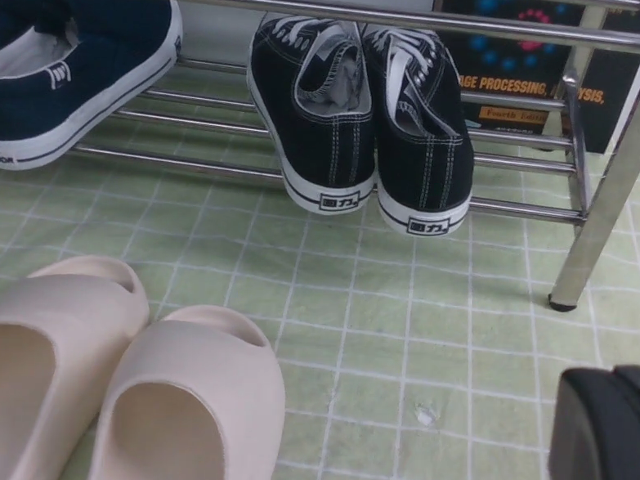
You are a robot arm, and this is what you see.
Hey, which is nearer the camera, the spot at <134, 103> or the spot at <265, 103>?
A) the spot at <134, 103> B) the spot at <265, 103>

B) the spot at <265, 103>

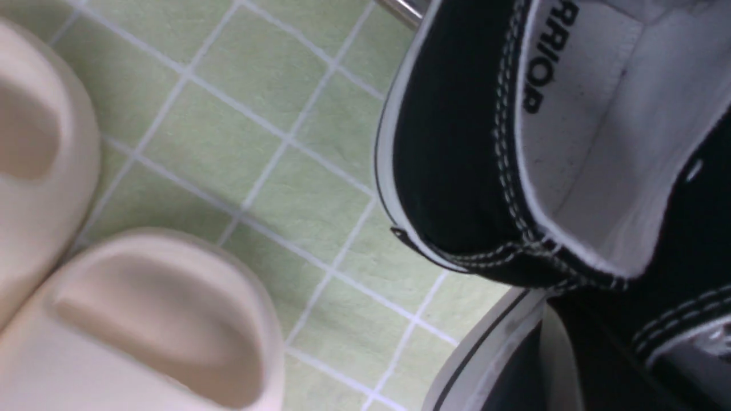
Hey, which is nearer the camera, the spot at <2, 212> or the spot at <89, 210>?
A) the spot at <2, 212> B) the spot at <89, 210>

A) the spot at <2, 212>

